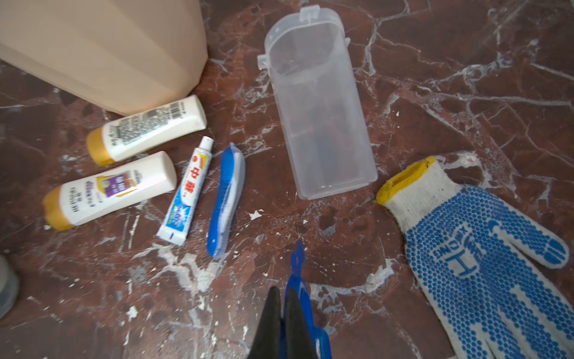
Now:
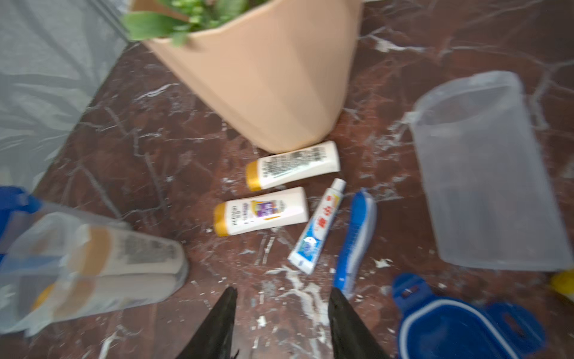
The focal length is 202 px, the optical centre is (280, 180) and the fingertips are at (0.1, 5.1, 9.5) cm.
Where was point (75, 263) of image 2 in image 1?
out of view
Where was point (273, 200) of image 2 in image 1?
[126, 172]
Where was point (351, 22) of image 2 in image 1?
out of view
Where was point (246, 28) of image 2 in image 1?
out of view
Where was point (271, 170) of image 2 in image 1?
[121, 135]
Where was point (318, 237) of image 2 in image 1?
[187, 203]
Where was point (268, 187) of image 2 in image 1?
[123, 158]
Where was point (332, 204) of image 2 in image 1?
[199, 164]
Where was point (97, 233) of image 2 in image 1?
out of view
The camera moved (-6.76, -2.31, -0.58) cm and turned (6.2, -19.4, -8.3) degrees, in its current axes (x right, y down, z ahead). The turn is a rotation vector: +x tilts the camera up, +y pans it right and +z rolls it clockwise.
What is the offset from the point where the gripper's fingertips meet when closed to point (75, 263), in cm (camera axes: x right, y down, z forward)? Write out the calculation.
In image 1: out of view, so can't triangulate
Depth by eye ≈ 15.6 cm
Right of the camera ≈ -15.8 cm
Down from the camera ≈ 6.0 cm
From the fingertips = (right, down, depth) - fingertips = (-15.8, 6.0, 15.6) - (0.1, 5.1, 9.5) = (-15.9, 0.9, 6.1) cm
Between the fingers? no
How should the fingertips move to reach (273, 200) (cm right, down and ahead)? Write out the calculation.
In image 1: (126, 172)
Lens distortion: small
With the camera's turn undone = (126, 172) rotated by (-6.2, 19.4, 8.3) degrees = (216, 179)
Disparity in x = 216 - 273 = -57 px
Pixels from centre = 216 - 280 = -64 px
Depth = (focal length × move right - pixels from centre × move ahead) / disparity = (202 × (-6.76) - (-64) × (-0.58)) / (-57) = (-1365.52 - 37.12) / (-57) = -1402.64 / (-57) = 24.6 cm
Right of the camera ≈ -0.8 cm
Down from the camera ≈ 2.3 cm
From the fingertips = (right, down, depth) - fingertips = (-0.8, 2.3, 24.6) - (0.1, 5.1, 9.5) = (-0.9, -2.8, 15.1) cm
Between the fingers? no
